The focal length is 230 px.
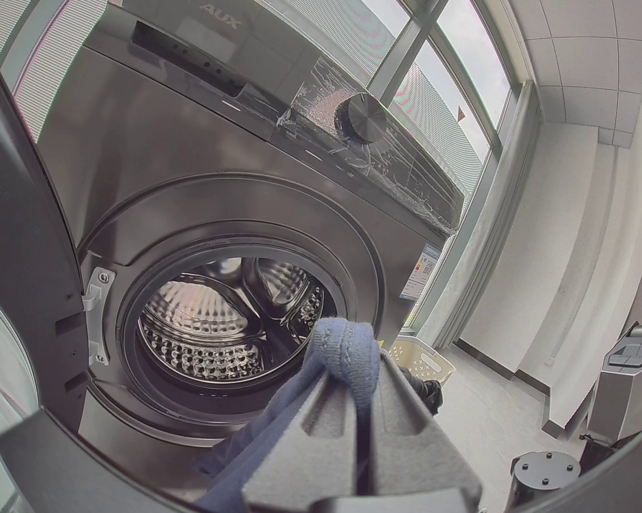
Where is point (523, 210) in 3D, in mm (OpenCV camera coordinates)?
(2045, -426, 1764)

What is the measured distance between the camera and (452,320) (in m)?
1.780

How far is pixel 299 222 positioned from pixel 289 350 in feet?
1.055

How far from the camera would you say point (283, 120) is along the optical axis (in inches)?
7.92

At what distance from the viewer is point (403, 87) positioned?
1.034 metres

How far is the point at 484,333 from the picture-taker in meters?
1.876

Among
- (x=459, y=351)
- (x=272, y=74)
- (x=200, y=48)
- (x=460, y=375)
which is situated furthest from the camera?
(x=459, y=351)

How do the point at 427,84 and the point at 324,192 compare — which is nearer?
the point at 324,192

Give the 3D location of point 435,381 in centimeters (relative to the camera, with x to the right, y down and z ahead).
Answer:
(36.9, 44.0, 67.9)

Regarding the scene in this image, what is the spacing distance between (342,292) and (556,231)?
8.060 feet

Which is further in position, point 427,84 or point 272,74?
point 427,84

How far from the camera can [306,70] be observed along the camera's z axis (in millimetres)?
190

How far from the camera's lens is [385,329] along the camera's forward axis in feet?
1.376

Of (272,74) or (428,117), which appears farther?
(428,117)

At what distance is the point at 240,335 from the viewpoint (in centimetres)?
61.9

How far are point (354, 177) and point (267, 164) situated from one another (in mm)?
104

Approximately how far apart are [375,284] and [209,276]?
0.386 meters

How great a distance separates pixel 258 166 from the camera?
0.715 feet

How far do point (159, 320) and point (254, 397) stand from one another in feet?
0.941

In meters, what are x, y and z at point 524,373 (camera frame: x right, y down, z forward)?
(1.903, 1.238, 1.608)

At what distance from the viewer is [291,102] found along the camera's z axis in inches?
7.61

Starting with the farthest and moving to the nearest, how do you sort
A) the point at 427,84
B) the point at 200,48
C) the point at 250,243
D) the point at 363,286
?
the point at 427,84 > the point at 363,286 > the point at 250,243 > the point at 200,48

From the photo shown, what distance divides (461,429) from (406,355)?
1.812ft
